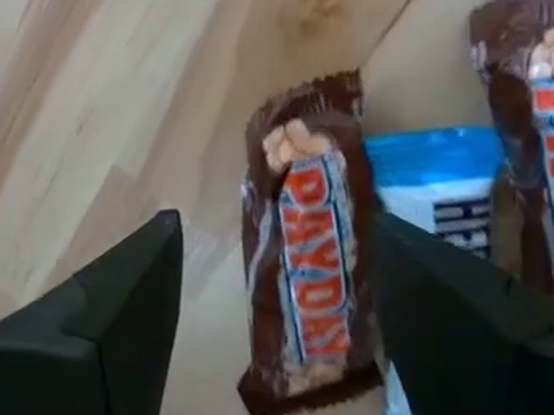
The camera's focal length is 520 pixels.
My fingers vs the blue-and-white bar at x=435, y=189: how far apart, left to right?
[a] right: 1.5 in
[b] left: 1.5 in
a
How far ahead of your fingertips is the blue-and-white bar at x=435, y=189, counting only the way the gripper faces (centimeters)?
1.4 cm
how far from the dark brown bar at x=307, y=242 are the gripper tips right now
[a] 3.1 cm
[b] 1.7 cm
b
